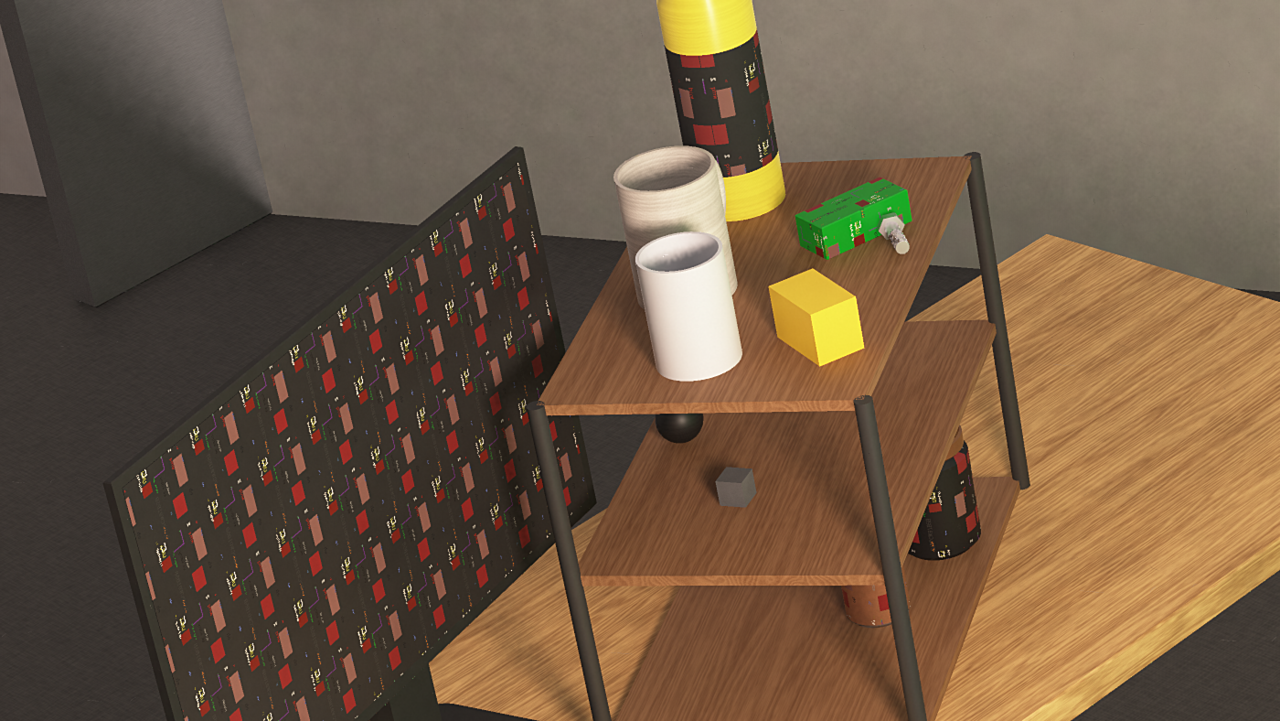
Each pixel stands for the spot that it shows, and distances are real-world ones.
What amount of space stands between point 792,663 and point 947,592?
0.151 m

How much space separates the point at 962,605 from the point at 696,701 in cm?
23.8

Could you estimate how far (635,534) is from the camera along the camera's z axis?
3.306 meters

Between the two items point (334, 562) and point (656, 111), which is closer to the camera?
point (334, 562)

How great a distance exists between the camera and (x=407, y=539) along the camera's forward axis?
323.0 cm

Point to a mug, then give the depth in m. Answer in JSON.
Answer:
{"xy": [688, 306], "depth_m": 3.156}

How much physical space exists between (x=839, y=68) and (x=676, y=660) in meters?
2.314

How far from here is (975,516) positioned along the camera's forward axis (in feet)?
11.444

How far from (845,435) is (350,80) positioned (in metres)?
2.762

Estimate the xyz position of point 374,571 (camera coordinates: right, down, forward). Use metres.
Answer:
(-0.203, 0.161, 3.199)

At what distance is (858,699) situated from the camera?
3326 millimetres

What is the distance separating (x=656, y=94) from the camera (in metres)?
5.803

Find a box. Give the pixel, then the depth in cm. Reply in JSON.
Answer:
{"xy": [850, 218], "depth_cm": 332.4}

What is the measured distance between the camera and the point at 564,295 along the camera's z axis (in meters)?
5.841

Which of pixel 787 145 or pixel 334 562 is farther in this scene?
pixel 787 145

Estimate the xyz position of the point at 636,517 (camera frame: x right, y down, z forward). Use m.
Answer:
(-0.003, 0.125, 3.330)

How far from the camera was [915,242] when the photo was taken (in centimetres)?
332.7

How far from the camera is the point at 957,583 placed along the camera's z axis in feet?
11.332

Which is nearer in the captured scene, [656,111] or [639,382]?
[639,382]
